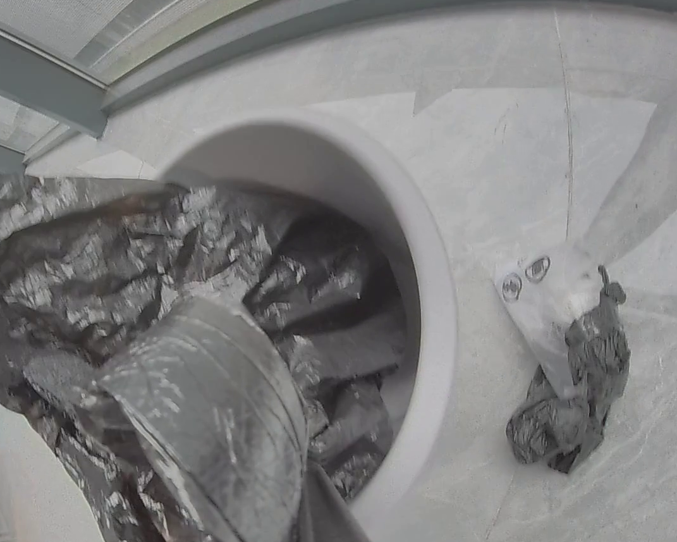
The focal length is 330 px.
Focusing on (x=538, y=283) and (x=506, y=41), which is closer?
(x=538, y=283)

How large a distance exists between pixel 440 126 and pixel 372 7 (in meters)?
0.24

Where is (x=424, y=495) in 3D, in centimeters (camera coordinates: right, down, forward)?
(9.6, 22.7, 29.4)

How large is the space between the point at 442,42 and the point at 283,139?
0.37 meters

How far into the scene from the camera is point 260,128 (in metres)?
0.16

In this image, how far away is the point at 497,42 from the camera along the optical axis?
0.35 meters

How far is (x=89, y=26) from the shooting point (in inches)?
21.66

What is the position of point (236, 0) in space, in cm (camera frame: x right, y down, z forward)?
(-17.7, -53.0, 51.3)

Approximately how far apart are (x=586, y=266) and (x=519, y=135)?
17.9 cm

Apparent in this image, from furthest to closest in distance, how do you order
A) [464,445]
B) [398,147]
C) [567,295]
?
1. [398,147]
2. [464,445]
3. [567,295]

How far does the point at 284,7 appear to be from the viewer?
18.93 inches

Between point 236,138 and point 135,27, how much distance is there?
2.524 ft

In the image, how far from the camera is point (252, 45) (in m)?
0.54

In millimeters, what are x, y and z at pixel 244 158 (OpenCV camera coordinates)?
(-52, -65, 179)

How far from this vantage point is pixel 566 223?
0.29 meters

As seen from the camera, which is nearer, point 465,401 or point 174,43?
point 465,401

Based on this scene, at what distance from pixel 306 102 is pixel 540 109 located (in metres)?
0.32

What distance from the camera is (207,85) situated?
0.60 meters

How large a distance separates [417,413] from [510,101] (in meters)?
0.38

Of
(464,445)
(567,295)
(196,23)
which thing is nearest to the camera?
(567,295)

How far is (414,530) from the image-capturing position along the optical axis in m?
0.29

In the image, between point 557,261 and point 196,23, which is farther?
point 196,23

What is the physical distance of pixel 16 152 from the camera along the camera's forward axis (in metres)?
1.41
